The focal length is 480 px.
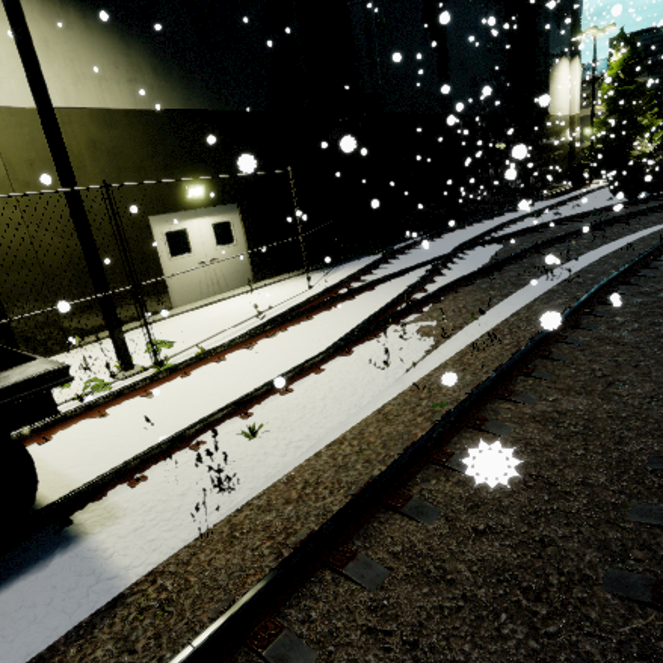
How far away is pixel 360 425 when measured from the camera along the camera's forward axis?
538 centimetres

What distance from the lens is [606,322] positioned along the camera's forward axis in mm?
7076

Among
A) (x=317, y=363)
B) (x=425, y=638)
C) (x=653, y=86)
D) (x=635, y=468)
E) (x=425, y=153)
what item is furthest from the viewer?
(x=653, y=86)

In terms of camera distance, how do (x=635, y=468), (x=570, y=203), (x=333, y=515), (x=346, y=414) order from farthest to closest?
1. (x=570, y=203)
2. (x=346, y=414)
3. (x=635, y=468)
4. (x=333, y=515)

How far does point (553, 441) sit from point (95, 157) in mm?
11752

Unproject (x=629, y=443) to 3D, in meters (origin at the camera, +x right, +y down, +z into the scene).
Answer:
(2.58, 0.98, 4.09)

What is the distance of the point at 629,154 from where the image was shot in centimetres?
3462

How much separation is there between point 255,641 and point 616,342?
5.79 meters

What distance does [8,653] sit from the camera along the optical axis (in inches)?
117

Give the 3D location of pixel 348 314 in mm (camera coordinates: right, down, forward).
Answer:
(336, -296, 9634)

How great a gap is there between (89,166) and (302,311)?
21.1ft

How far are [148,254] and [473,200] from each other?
19.3 metres

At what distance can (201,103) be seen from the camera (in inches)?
543

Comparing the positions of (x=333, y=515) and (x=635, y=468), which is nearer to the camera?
(x=333, y=515)

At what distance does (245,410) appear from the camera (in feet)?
19.1

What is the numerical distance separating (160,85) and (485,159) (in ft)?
64.4

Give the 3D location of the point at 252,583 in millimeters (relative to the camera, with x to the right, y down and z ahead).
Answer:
(-529, 1711, 3161)

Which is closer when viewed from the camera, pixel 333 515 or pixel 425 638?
pixel 425 638

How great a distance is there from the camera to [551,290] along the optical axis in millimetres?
9588

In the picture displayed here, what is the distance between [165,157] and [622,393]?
12.1m

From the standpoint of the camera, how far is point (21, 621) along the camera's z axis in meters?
3.21

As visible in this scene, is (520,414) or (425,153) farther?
(425,153)

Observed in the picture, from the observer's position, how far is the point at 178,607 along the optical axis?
3.11 m
